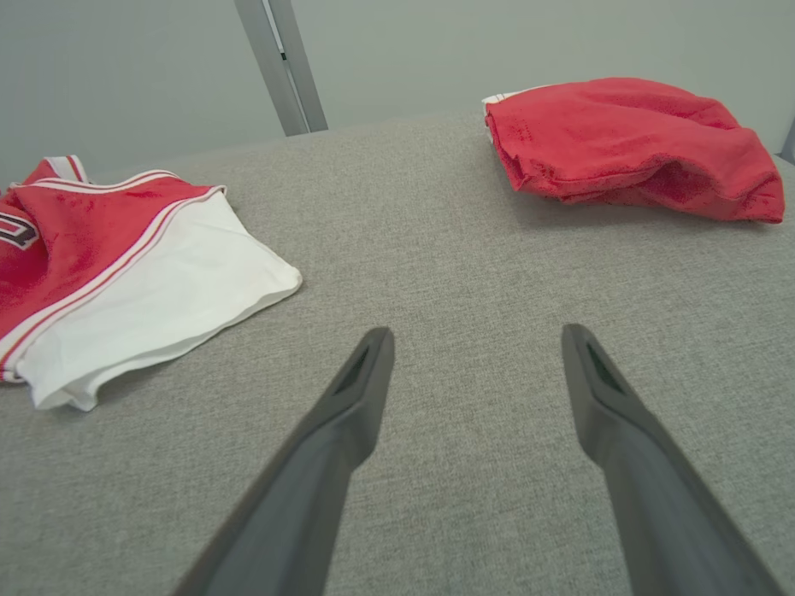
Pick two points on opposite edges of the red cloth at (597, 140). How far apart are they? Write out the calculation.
True size: about 16.3 cm
Edges: (489, 128), (772, 160)
Apparent size = sqrt((772 - 489)^2 + (160 - 128)^2) = 285 px
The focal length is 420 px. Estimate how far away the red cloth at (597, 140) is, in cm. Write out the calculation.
Distance from the camera = focal length * true size / apparent size = 420 * 16.3 / 285 = 24.0 cm
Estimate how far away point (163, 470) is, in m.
0.166
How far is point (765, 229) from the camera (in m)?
0.242
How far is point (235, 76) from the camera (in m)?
0.642
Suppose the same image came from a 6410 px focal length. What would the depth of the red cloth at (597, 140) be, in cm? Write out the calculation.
Distance from the camera = focal length * true size / apparent size = 6410 * 16.3 / 285 = 366.6 cm
